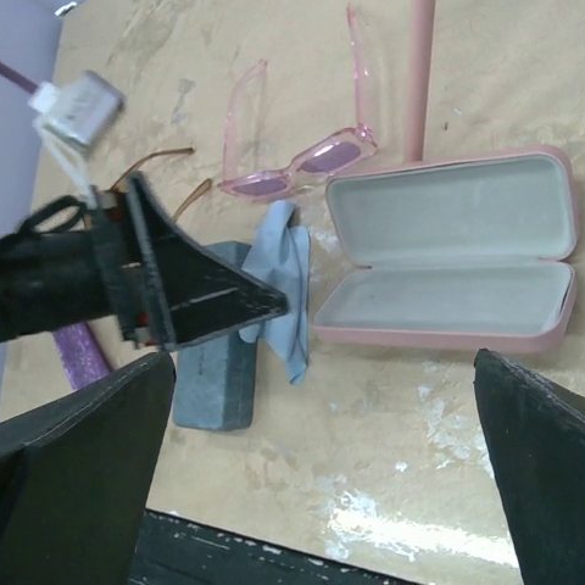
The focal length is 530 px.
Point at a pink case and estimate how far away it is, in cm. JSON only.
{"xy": [456, 228], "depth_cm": 34.8}
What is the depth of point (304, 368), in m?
0.422
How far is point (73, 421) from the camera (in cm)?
9.4
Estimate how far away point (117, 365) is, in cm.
58.1
